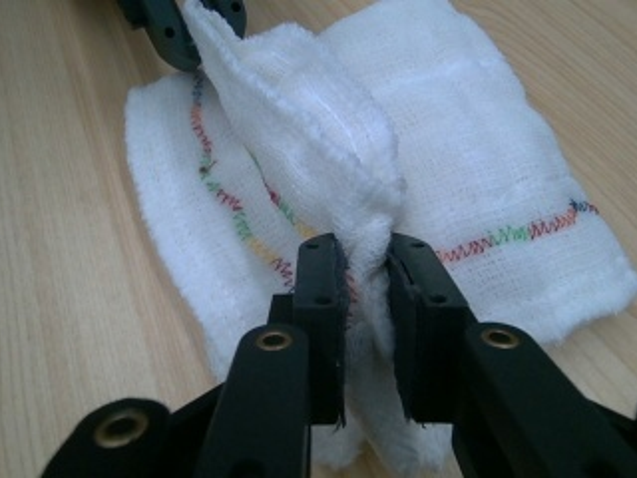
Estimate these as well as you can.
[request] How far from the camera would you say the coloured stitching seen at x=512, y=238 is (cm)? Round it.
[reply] 13 cm
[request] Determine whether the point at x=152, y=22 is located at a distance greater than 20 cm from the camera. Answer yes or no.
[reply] no
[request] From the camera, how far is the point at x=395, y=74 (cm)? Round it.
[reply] 15 cm
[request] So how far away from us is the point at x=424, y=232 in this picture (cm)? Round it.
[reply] 11 cm
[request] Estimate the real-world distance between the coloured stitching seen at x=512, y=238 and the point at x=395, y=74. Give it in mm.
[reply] 66 mm
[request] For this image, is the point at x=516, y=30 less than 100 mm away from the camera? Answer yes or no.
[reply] no
